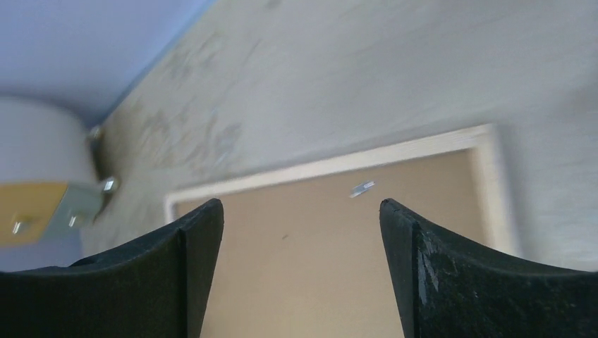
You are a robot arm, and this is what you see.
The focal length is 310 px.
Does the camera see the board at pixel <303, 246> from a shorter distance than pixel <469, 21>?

Nope.

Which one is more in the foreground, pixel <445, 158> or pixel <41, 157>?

Pixel <445, 158>, I think.

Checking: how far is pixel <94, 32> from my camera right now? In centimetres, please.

43.5 cm from the camera.

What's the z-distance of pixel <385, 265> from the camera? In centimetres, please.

The depth is 28.4 cm.

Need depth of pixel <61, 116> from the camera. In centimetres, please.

That's 56.0 cm.

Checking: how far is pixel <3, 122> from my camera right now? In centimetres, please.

Its depth is about 48.7 cm.

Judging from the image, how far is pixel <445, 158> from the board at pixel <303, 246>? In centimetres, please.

Just about 17.3 cm.

